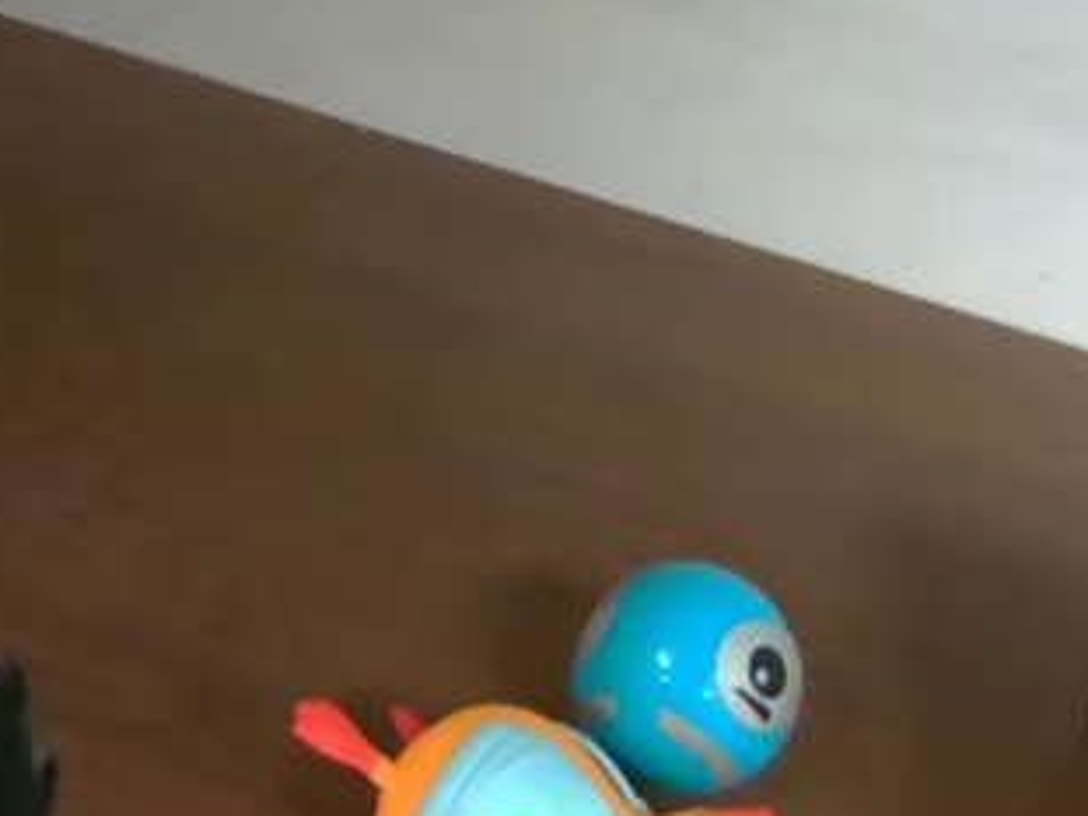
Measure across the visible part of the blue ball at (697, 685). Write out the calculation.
True size ≈ 5.4 cm
Endpoints: (610, 598), (771, 759)
Apparent size = √((771 − 610)² + (759 − 598)²) = 228 px
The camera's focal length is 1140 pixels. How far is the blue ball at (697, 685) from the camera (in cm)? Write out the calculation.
Depth = focal length × true size / apparent size = 1140 × 5.4 / 228 = 27.0 cm
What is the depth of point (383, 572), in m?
0.346
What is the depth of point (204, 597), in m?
0.321
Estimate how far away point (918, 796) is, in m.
0.319
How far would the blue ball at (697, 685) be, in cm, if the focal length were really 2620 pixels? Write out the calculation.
Depth = focal length × true size / apparent size = 2620 × 5.4 / 228 = 62.1 cm
